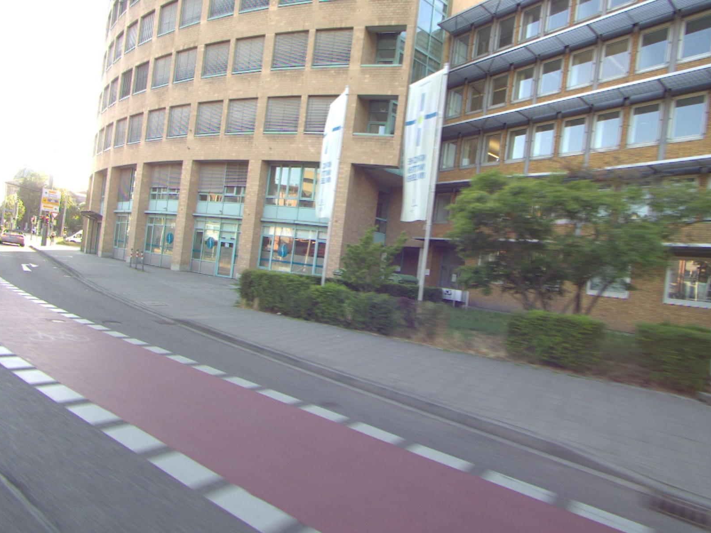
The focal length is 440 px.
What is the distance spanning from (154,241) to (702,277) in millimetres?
32018

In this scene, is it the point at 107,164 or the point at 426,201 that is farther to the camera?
the point at 107,164

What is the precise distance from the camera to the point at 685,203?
10093 mm

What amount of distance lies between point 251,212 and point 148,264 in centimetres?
1058

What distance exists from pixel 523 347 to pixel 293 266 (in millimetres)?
17893

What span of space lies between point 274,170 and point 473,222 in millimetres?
19849

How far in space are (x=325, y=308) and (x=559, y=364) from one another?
5.45 metres

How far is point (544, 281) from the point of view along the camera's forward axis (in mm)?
10896

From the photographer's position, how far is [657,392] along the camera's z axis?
727 cm

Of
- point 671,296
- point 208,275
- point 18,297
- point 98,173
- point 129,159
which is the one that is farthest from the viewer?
point 98,173

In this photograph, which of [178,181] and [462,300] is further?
[178,181]

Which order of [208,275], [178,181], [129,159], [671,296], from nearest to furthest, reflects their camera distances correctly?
[671,296]
[208,275]
[178,181]
[129,159]

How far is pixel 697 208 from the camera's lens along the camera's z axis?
9004 mm

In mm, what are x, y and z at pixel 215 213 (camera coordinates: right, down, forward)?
(-8669, -3165, 27549)

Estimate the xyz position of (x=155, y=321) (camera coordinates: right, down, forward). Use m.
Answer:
(-4.58, 1.23, 10.14)

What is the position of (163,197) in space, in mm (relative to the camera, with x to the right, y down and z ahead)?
(-14040, -4843, 32656)

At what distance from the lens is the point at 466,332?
475 inches

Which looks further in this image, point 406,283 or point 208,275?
point 208,275

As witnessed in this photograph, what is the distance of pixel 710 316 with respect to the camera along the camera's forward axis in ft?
51.9

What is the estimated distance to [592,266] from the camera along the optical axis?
31.0ft

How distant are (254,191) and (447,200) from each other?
11695 mm

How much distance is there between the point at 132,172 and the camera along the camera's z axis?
33510mm

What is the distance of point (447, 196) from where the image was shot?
2637 cm
